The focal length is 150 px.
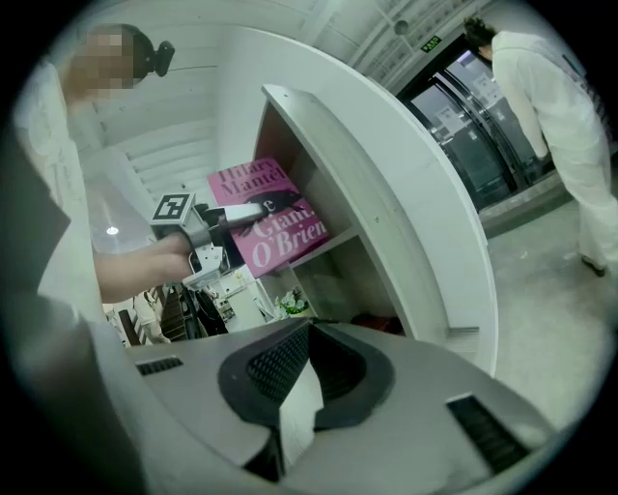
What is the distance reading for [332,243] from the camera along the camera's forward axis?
215 millimetres

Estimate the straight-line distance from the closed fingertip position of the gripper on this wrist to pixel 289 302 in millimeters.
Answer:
516

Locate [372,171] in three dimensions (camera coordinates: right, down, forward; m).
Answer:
(0.107, -0.124, 0.222)

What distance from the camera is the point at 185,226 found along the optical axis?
0.17 meters

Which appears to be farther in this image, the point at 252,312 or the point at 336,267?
the point at 252,312

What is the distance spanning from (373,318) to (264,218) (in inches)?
15.59

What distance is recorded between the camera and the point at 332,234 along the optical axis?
1.321 feet

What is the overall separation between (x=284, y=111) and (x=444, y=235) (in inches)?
12.85

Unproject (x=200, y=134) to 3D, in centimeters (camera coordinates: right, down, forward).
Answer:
(-136.8, -137.8, 131.4)

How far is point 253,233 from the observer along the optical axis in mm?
242

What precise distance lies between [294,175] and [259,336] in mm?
457

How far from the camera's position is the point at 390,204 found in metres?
0.21

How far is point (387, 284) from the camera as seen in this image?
0.16 metres

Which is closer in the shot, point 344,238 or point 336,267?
point 344,238

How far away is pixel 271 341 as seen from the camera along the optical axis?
0.06 m

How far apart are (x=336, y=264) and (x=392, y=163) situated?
311mm

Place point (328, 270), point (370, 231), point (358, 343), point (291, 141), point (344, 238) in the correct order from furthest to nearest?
point (328, 270) > point (291, 141) > point (344, 238) > point (370, 231) > point (358, 343)

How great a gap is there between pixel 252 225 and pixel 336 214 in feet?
0.70

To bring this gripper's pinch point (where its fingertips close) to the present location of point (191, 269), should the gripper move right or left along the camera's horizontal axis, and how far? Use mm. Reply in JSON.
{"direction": "left", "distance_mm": 165}

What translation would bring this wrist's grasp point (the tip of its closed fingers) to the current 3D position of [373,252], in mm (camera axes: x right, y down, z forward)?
(82, -43, 57)

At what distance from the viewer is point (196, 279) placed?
0.17m

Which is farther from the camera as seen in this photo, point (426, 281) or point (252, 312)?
point (252, 312)

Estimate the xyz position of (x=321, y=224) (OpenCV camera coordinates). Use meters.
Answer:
(0.024, -0.040, 0.290)

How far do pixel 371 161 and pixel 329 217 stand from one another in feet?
0.59

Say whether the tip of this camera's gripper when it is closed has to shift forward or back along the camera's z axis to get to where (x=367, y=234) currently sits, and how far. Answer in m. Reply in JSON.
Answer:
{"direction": "forward", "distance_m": 0.055}

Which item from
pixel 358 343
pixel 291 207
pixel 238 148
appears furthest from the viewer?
pixel 238 148

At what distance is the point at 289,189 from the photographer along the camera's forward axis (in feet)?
0.98
